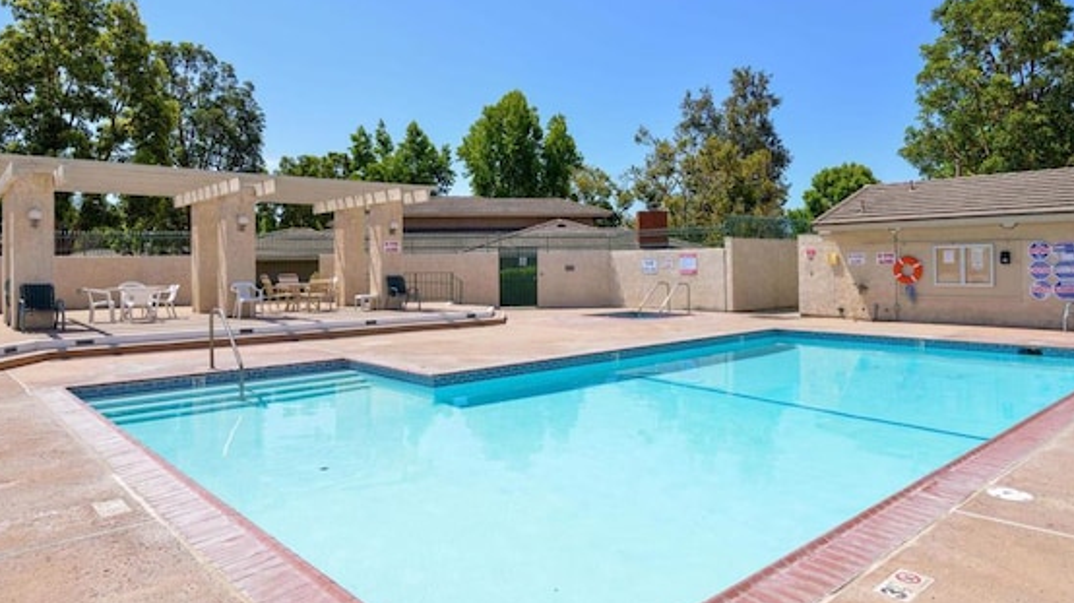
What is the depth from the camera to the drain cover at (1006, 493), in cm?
428.9
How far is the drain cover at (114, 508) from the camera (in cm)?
414.1
